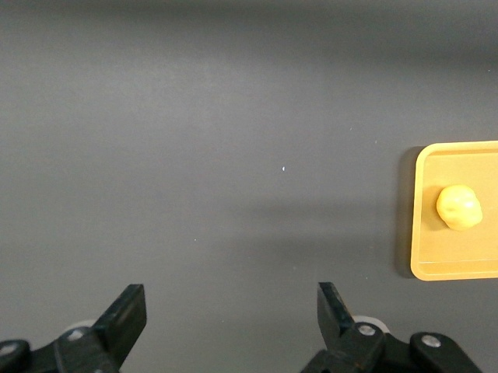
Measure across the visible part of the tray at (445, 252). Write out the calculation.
Physical span ≈ 26.3 cm
Edges: (454, 143), (454, 279)
Span in the image = 279 − 143 = 136 px
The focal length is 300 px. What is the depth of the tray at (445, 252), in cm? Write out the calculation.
Distance from the camera = focal length × physical span / span in the image = 300 × 26.3 / 136 = 58.0 cm
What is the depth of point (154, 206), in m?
0.577
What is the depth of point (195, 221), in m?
0.583
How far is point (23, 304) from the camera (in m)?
0.609
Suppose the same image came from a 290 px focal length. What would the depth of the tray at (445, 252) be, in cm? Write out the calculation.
Distance from the camera = focal length × physical span / span in the image = 290 × 26.3 / 136 = 56.1 cm
